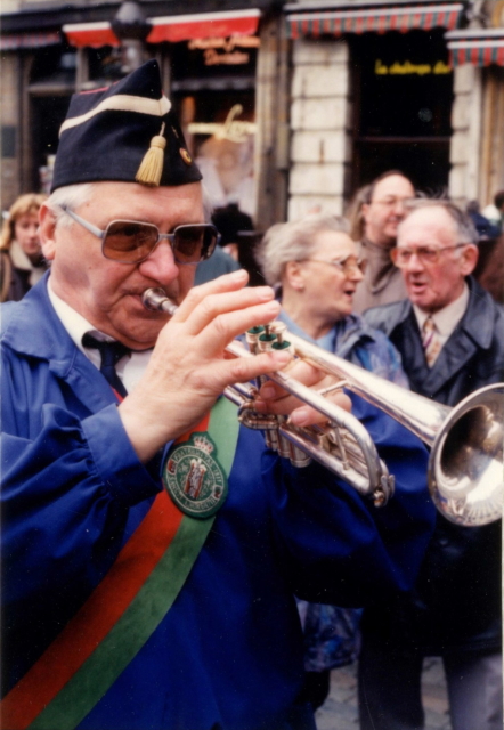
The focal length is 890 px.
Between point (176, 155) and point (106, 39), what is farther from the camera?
point (106, 39)

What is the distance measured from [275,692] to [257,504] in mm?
409

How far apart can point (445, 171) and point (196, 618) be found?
332 inches

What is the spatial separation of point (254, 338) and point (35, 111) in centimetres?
1154

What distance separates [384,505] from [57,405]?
2.38ft

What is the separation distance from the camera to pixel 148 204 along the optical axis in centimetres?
202

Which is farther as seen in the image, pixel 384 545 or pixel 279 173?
pixel 279 173

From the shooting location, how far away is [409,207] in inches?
163

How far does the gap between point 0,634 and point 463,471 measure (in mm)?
996

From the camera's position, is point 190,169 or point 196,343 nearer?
point 196,343

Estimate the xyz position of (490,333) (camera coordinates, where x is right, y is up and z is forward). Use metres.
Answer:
(0.95, 0.12, 3.54)

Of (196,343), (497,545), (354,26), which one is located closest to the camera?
(196,343)

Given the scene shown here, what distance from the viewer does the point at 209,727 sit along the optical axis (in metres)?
1.80

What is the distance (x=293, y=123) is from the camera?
10.6 metres

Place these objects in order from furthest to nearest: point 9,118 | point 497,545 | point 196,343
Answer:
point 9,118 → point 497,545 → point 196,343

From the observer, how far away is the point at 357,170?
10258 millimetres

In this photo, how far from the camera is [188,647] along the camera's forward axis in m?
1.83

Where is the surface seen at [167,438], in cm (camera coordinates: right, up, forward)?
(-16, -14, 170)

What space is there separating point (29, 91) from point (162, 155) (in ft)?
36.9

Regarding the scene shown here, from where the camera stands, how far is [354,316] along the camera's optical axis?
399cm

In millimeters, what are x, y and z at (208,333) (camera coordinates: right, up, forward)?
(-82, 59, 1659)

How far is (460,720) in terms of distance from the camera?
3266 mm

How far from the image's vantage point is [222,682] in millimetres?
1873
